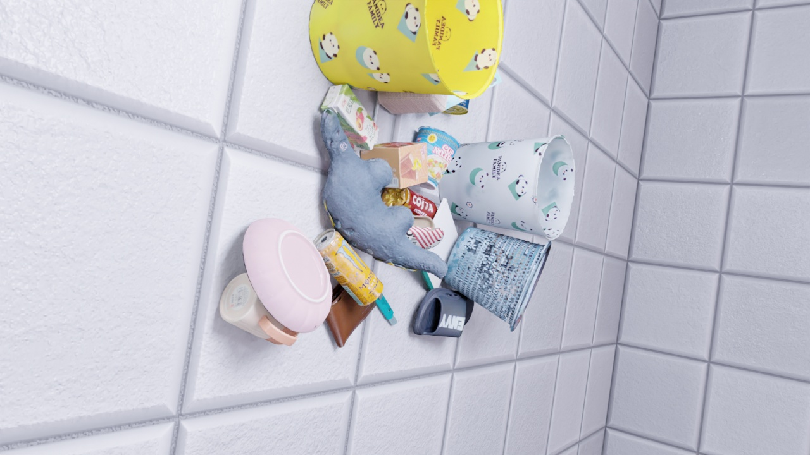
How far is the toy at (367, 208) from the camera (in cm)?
101.9
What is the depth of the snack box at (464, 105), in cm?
121.1
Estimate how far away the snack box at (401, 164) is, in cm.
111.2
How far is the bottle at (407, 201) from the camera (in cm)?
121.5
